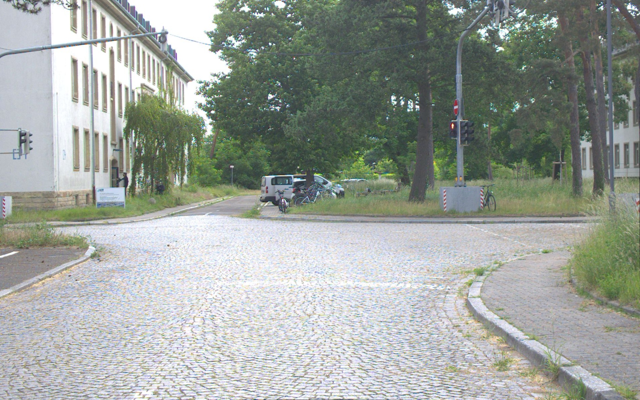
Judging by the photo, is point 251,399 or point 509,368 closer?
point 251,399

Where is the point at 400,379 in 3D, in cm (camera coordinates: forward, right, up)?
(880, 63, -141)

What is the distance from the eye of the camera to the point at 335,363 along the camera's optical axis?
9.54m

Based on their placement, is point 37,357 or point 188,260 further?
point 188,260

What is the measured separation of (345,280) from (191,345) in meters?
6.66

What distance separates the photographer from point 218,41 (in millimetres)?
61541

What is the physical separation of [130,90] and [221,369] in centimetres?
6534

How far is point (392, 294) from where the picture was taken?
15.2 metres

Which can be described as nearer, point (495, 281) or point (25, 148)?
point (495, 281)

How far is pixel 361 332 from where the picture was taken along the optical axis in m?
11.5

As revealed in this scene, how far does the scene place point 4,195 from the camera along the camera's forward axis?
4280 cm

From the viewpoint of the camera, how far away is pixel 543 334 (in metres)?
10.7

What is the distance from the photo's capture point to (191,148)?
73.0 m

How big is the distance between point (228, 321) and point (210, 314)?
2.20 ft

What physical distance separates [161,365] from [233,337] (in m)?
1.75

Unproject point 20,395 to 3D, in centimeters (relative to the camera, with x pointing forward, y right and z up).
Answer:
(818, -213, -142)

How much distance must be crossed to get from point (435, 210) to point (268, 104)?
71.5ft

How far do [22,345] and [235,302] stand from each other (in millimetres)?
3709

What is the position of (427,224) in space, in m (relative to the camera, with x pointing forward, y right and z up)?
(35.09, 3.37, -0.86)

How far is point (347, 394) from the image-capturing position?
26.9ft

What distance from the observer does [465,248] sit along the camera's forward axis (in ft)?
79.5

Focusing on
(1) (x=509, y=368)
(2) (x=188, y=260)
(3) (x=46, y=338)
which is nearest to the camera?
(1) (x=509, y=368)

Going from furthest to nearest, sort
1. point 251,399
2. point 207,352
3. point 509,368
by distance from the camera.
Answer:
point 207,352 → point 509,368 → point 251,399
